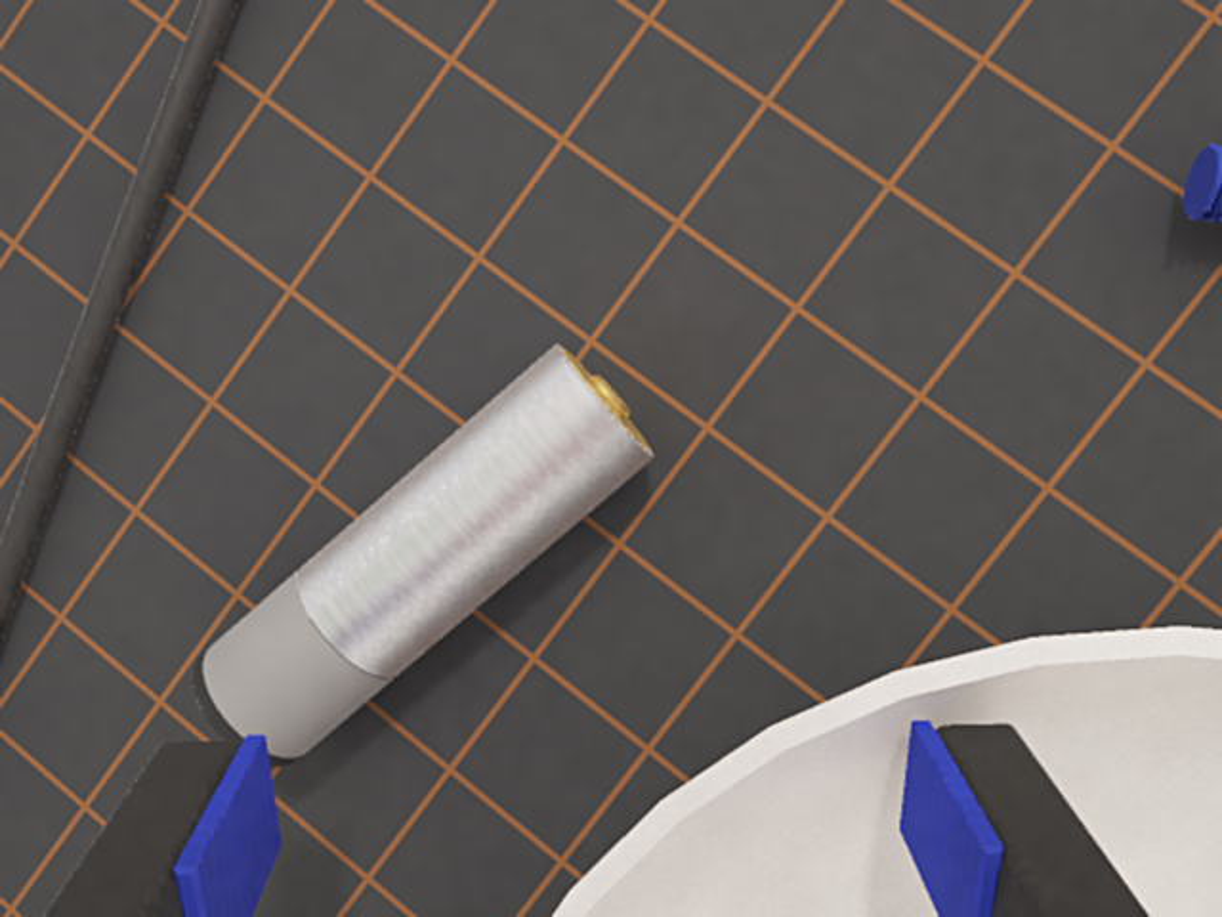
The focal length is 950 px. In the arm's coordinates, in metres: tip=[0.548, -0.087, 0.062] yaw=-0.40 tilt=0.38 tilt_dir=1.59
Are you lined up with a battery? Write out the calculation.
Battery: at (421, 558)
Spot straight below the gripper: (624, 711)
Offset right in the picture ≈ -0.025 m
Offset up in the picture ≈ 0.025 m
Picture right, in the arm's axes = (cos(yaw), sin(yaw)) = (cos(-0.40), sin(-0.40)) = (0.921, -0.389)
Picture up, in the arm's axes = (-sin(yaw), cos(yaw)) = (0.389, 0.921)
Move = offset right · picture right + offset up · picture up = -0.025 · (0.921, -0.389) + 0.025 · (0.389, 0.921) = (-0.013, 0.033) m
Goal = tip + move = (0.548, -0.087) + (-0.013, 0.033) = (0.535, -0.054) m
Length of the move = √((-0.013)² + 0.033²) = 0.035 m
Lined up (within 0.02 m)? 0.035 ≥ 0.02, so no
